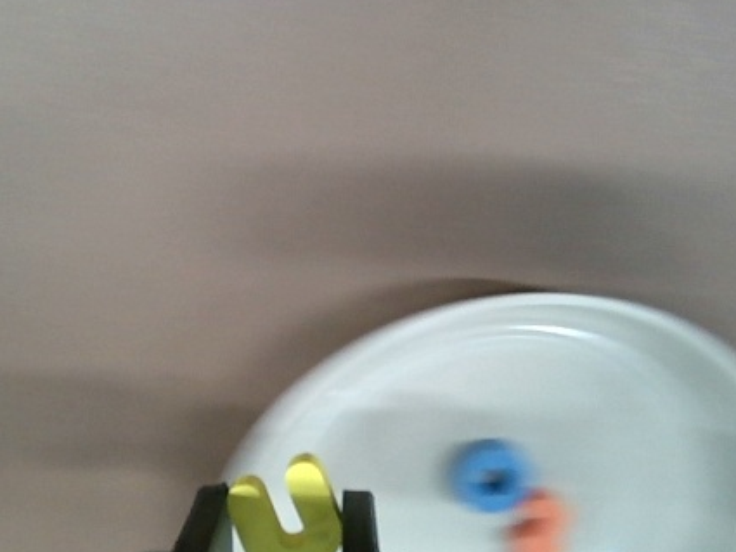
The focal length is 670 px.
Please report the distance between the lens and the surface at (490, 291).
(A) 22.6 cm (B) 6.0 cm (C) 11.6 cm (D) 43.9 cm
(A) 22.6 cm
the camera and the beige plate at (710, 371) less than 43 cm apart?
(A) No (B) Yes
(B) Yes
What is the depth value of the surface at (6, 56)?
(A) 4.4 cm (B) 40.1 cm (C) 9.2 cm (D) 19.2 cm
(D) 19.2 cm
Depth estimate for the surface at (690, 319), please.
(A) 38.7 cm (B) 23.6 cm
(B) 23.6 cm
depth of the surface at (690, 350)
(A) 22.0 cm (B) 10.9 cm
(A) 22.0 cm
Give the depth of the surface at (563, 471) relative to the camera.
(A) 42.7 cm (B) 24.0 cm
(B) 24.0 cm
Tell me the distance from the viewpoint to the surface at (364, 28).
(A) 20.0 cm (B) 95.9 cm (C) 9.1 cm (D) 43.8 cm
(A) 20.0 cm
